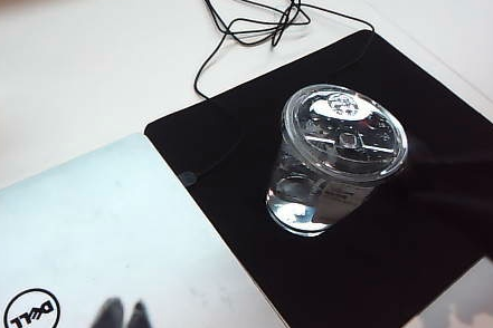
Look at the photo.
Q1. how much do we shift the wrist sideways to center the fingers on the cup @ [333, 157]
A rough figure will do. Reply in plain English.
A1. The sideways correction needed to align the end effector with the cup @ [333, 157] is 12cm right.

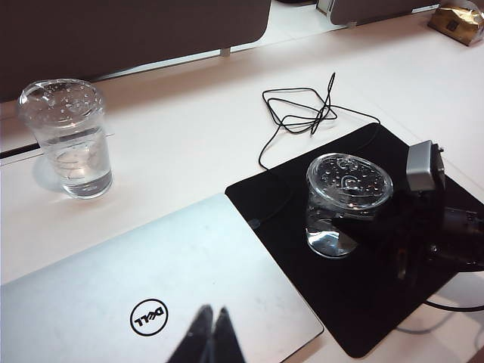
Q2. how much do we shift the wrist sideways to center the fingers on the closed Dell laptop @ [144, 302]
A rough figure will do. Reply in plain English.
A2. The sideways correction needed to align the end effector with the closed Dell laptop @ [144, 302] is 11cm left.

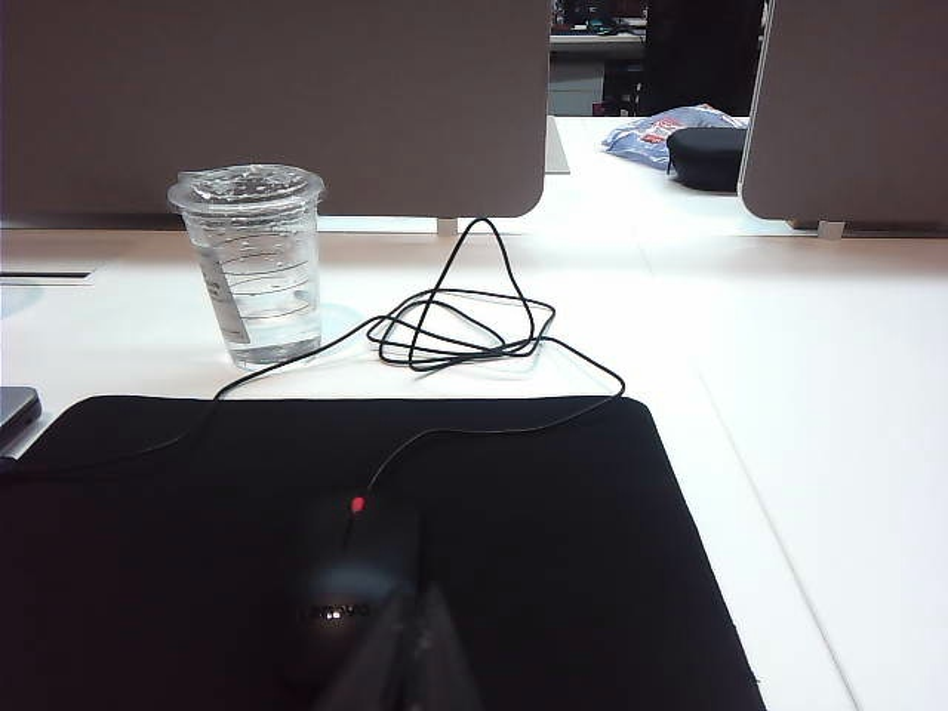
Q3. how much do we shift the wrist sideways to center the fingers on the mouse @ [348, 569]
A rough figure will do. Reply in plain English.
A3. The sideways correction needed to align the end effector with the mouse @ [348, 569] is 5cm left.

